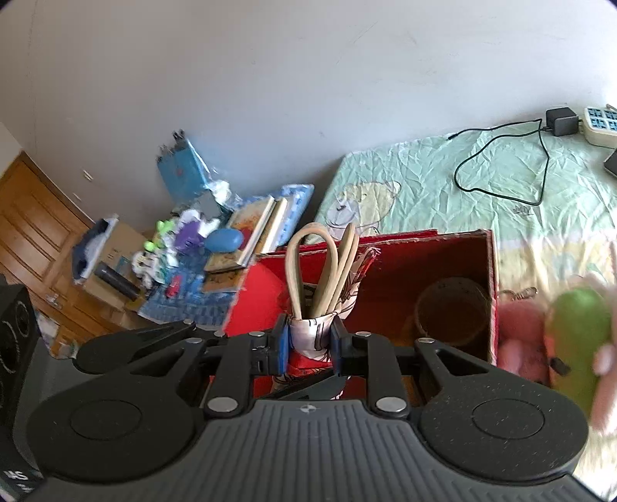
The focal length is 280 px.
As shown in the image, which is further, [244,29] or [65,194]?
[65,194]

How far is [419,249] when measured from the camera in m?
0.258

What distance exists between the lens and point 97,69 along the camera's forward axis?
0.646 meters

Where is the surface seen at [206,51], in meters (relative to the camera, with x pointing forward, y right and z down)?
(0.543, -0.249, -0.479)

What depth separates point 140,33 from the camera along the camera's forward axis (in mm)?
516

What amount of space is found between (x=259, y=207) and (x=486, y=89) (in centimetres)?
58.1

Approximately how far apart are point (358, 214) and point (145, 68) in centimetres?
74.6

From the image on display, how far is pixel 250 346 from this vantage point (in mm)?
86

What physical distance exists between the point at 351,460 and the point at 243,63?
0.714 m

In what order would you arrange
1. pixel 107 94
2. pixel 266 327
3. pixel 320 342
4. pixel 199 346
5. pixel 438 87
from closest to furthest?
pixel 199 346
pixel 320 342
pixel 266 327
pixel 438 87
pixel 107 94

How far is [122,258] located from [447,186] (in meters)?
1.228

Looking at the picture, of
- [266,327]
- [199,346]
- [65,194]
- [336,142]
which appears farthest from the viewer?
[65,194]

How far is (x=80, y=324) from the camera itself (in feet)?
5.698

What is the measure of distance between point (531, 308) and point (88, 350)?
348 millimetres

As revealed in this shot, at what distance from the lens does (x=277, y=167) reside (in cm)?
80.6

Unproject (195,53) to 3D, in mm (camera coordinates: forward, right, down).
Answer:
(553, -285, -489)

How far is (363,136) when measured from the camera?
24.50 inches

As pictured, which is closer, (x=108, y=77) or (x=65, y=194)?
(x=108, y=77)

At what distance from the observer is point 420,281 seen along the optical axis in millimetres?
300

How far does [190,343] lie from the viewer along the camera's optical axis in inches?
3.30

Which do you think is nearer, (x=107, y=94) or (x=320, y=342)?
(x=320, y=342)

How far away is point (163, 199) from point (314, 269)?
44.18 inches

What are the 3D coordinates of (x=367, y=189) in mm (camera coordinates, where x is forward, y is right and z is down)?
(553, 114, -118)
